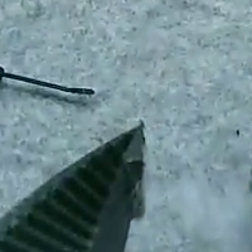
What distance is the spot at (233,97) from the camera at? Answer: Approximately 0.178m.
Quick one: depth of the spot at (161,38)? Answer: Approximately 0.186m.
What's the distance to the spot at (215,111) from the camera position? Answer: Approximately 0.178m.
